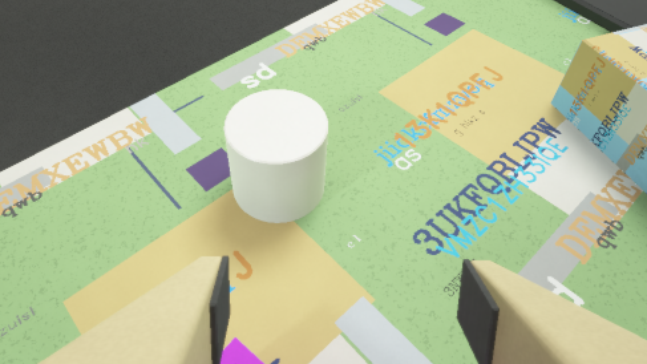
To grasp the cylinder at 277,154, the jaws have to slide left.
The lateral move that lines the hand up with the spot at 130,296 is 0.07 meters left.
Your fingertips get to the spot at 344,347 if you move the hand 0.01 meters right, 0.05 meters down and 0.04 meters forward.
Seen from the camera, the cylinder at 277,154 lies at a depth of 0.16 meters.
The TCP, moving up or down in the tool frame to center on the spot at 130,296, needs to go 0.04 meters down.
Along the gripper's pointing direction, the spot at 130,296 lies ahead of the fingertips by 0.06 meters.
